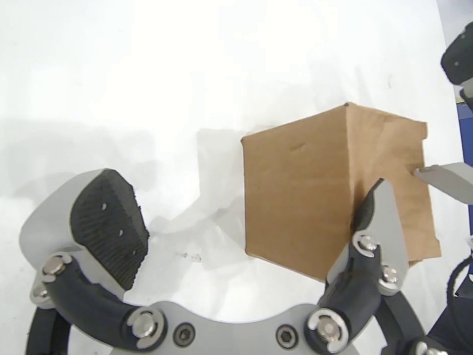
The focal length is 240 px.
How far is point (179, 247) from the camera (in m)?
0.142
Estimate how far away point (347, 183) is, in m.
0.103
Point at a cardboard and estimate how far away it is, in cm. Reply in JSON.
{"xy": [309, 171], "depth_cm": 11.9}
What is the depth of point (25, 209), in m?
0.104
